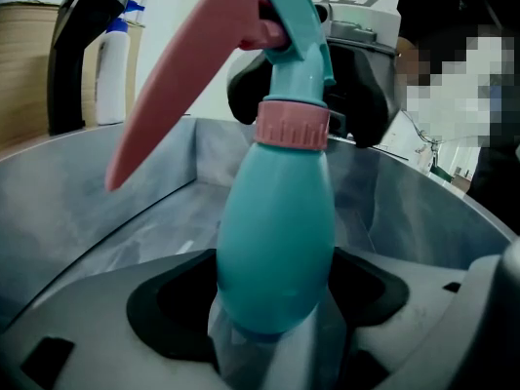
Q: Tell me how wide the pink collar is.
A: roughly 1.8 centimeters
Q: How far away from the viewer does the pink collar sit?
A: Close to 5.5 centimeters.
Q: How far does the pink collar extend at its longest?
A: Somewhere around 3.0 centimeters.
